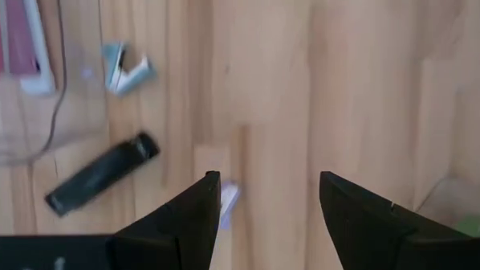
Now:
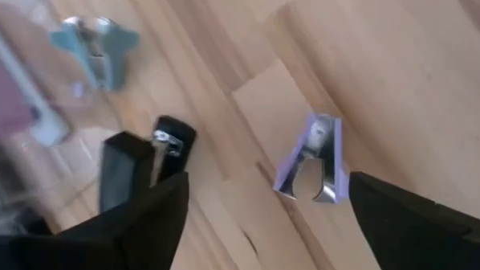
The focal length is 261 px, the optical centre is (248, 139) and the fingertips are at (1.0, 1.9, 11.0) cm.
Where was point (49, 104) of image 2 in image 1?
[49, 64]
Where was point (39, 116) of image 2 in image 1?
[40, 69]
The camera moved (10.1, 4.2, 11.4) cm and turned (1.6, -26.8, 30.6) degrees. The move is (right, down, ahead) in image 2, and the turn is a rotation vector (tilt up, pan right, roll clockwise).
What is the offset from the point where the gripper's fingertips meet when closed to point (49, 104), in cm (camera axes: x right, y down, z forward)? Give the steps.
In image 1: (49, 64)
Lens distortion: small
Corrected for the turn = (49, 64) rotated by (-1.6, 26.8, -30.6) degrees = (190, 147)
Disparity in x = 190 - 49 = 141 px
Pixels from centre = 190 - 248 = -58 px
Depth = (focal length * move right - pixels from centre * move ahead) / disparity = (261 * 10.1 - (-58) * 11.4) / 141 = (2636.1 - (-661.2)) / 141 = 3297.3 / 141 = 23.4 cm
Right of the camera ~ -18.1 cm
Down from the camera ~ -3.3 cm
Offset = (right, down, depth) - fingertips = (-18.1, -3.3, 23.4) - (1.0, 1.9, 11.0) = (-19.1, -5.2, 12.4) cm
If I closed now, would that point be between the fingertips? no
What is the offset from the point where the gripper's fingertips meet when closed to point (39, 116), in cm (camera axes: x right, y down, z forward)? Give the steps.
In image 1: (40, 69)
Lens distortion: small
Corrected for the turn = (40, 69) rotated by (-1.6, 26.8, -30.6) degrees = (187, 153)
Disparity in x = 187 - 39 = 148 px
Pixels from centre = 187 - 248 = -61 px
Depth = (focal length * move right - pixels from centre * move ahead) / disparity = (261 * 10.1 - (-61) * 11.4) / 148 = (2636.1 - (-695.4)) / 148 = 3331.5 / 148 = 22.5 cm
Right of the camera ~ -18.3 cm
Down from the camera ~ -2.1 cm
Offset = (right, down, depth) - fingertips = (-18.3, -2.1, 22.5) - (1.0, 1.9, 11.0) = (-19.3, -4.0, 11.5) cm
If I closed now, would that point be between the fingertips? no
